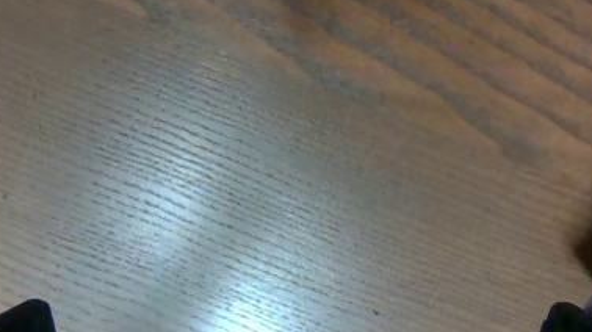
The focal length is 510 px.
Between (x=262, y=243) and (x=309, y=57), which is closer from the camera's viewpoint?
(x=309, y=57)

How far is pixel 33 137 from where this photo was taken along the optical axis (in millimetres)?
226

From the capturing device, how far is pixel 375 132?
0.221 m

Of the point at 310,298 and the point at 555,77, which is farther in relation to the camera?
the point at 310,298

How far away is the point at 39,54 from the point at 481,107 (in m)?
0.190

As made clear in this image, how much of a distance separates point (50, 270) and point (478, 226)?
0.204 meters

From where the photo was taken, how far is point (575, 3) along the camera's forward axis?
0.664 feet

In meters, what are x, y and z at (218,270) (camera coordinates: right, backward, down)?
(-0.037, -0.244, 0.049)

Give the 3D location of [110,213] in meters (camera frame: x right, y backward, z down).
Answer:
(-0.086, -0.236, 0.022)

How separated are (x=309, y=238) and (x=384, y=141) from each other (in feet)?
0.187

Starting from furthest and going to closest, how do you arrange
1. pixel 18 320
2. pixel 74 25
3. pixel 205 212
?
pixel 205 212 → pixel 74 25 → pixel 18 320

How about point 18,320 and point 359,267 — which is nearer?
point 18,320

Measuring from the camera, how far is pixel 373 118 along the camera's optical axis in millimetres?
219

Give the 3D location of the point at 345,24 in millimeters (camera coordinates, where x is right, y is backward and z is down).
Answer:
(20, -207, -58)

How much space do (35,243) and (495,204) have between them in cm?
21.6

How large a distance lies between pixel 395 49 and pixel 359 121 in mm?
34

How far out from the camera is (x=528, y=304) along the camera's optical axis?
9.65 inches

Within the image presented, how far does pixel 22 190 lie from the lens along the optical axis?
9.21 inches

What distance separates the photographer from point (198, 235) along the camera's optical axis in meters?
0.238

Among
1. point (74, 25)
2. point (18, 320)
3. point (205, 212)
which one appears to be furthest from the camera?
point (205, 212)

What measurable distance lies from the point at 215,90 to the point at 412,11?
0.088m

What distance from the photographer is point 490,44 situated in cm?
20.8

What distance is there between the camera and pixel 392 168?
226 millimetres
